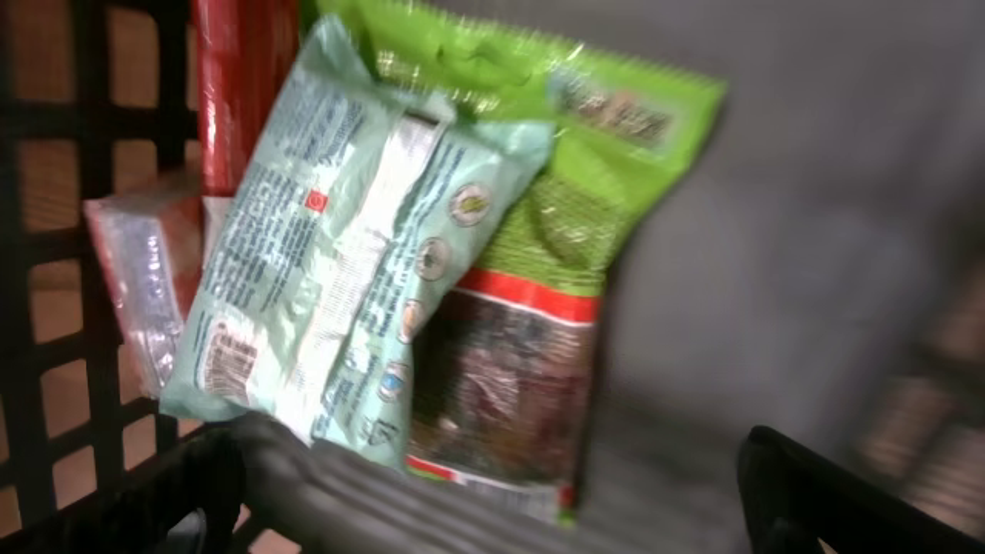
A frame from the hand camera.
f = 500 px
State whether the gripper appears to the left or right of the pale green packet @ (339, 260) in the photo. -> Right
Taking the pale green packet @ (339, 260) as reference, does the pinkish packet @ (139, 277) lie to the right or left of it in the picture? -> Left
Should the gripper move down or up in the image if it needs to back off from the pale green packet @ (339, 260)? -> Down
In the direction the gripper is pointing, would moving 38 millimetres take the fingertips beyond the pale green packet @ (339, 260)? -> Nope
